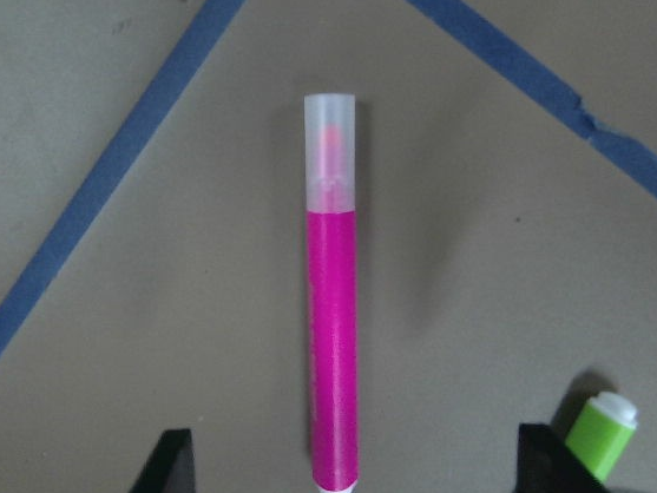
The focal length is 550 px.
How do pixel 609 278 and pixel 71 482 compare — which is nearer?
pixel 609 278

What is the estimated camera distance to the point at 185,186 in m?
0.180

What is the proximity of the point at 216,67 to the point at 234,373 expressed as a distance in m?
0.102

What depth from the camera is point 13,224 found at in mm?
184

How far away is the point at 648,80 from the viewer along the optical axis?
6.62 inches

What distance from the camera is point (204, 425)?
0.635 feet

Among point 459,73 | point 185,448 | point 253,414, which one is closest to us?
point 185,448

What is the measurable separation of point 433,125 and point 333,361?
0.267 feet

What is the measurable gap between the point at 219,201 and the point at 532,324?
110 mm

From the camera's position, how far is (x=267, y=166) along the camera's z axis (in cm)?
17.8

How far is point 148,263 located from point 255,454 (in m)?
0.077

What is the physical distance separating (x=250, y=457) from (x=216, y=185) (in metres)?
0.097

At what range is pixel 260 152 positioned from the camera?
0.177 m

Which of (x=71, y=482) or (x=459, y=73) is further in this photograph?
(x=71, y=482)

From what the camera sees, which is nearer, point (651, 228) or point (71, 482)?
point (651, 228)

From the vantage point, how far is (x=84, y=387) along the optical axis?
7.60 inches

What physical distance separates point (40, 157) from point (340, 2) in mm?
110

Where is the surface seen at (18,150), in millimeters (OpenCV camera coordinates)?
(-104, -32, 180)

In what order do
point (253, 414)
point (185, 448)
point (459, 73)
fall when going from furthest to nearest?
point (253, 414)
point (459, 73)
point (185, 448)

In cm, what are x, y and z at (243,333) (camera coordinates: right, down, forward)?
(-2.9, 3.0, 18.7)

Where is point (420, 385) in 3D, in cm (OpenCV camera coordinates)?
(3.1, 4.7, 18.8)

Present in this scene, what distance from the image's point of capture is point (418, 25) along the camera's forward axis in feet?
0.551

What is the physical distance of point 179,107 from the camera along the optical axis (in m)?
0.175
